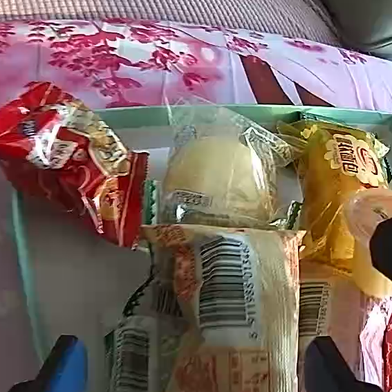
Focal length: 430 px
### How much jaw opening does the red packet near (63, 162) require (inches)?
~1.7in

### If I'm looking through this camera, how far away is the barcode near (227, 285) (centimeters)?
~13.4cm

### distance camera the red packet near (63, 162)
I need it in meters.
~0.171m

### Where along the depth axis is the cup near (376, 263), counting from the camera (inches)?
~5.1in

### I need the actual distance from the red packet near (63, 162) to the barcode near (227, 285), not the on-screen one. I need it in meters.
~0.088m

